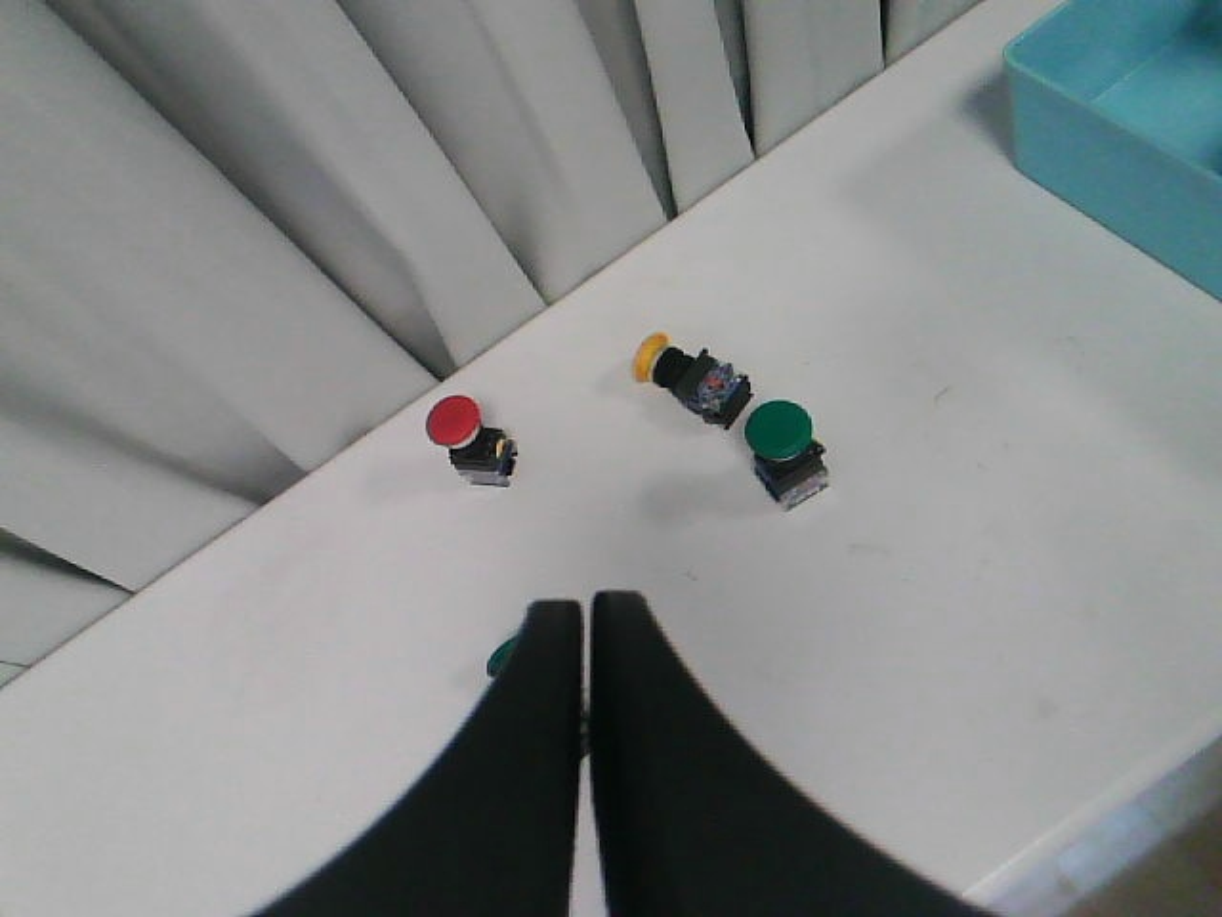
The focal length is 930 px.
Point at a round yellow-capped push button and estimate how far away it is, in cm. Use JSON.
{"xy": [646, 354], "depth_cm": 65.1}
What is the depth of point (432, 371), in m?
0.757
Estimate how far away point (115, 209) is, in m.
0.498
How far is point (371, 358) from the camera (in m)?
0.685
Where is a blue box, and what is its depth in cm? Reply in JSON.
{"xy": [1114, 77], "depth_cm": 65.9}
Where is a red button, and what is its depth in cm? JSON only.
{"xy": [451, 425], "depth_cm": 62.3}
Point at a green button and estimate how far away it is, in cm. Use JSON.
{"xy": [778, 430], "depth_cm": 54.2}
